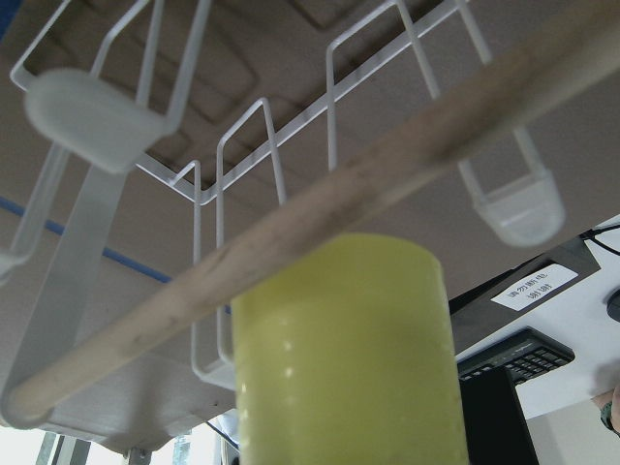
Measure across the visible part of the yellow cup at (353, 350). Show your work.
True size ~ 6.1 cm
Edge pixels: (234, 357), (452, 346)
Size in pixels = sqrt((452 - 234)**2 + (357 - 346)**2) = 218 px
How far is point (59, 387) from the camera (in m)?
0.148
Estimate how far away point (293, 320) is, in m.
0.112
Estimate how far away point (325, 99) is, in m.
0.261
